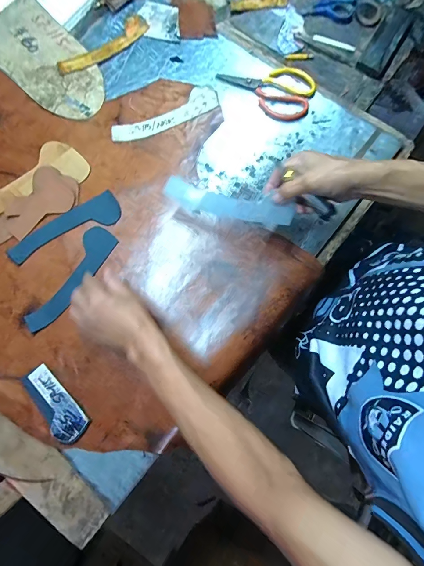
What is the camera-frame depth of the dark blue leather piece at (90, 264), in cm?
52.3
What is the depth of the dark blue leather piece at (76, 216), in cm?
53.5
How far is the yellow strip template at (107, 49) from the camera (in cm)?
60.1
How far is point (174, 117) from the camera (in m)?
0.570
